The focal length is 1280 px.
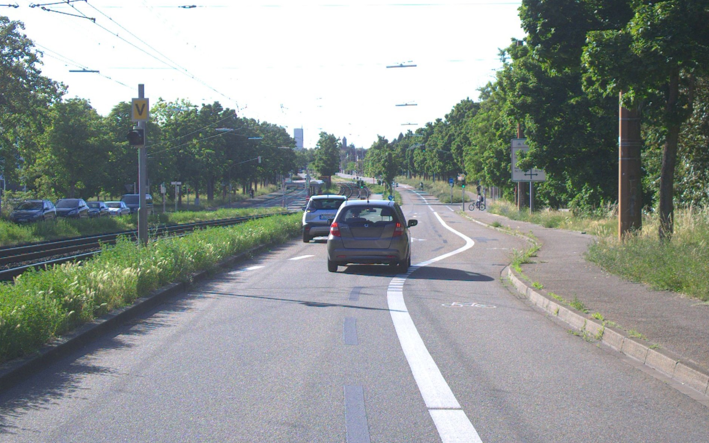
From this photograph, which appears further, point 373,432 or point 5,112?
point 5,112

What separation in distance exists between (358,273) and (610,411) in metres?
16.7

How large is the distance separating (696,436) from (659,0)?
1689 centimetres

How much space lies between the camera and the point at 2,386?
385 inches

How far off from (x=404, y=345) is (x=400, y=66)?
53.8 m

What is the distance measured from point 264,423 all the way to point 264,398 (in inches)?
41.2

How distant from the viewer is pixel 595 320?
604 inches

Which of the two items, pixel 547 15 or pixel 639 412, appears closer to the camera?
pixel 639 412

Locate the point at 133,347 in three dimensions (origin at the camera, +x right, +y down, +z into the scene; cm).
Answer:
(-231, 131, 1337)

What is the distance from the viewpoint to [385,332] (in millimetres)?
14817

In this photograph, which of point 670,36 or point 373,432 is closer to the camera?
point 373,432

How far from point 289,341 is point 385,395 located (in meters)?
3.73

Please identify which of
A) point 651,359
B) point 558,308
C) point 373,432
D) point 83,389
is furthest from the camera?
point 558,308

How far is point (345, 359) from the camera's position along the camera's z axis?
12.3 m

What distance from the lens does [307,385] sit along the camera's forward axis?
10551 mm

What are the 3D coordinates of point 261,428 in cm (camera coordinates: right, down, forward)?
(-62, 138, 858)

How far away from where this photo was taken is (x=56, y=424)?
28.6ft

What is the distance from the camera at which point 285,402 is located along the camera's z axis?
32.0ft

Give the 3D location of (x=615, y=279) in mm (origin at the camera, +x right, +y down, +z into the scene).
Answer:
(4641, 1031, 22737)

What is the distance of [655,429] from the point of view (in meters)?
8.75

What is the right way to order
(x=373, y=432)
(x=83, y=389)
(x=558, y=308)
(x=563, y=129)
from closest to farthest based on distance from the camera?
(x=373, y=432), (x=83, y=389), (x=558, y=308), (x=563, y=129)

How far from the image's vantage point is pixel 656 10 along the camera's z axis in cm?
2511

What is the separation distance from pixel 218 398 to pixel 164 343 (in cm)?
398
